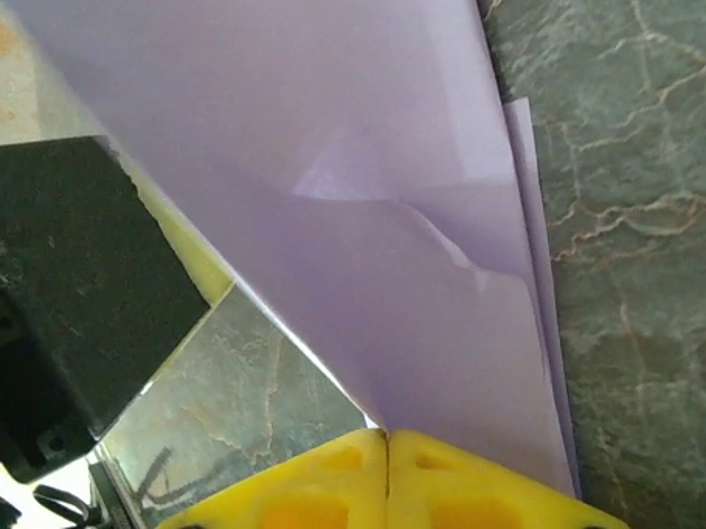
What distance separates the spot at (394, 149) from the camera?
10.1 centimeters or so.
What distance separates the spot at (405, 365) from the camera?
10.3 centimeters or so.
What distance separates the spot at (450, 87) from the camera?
9.3 centimeters or so.
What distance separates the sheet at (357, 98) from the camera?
10.5 centimeters or so.
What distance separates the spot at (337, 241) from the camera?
11.1 centimeters or so.
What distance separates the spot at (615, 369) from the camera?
7.7 centimeters or so.
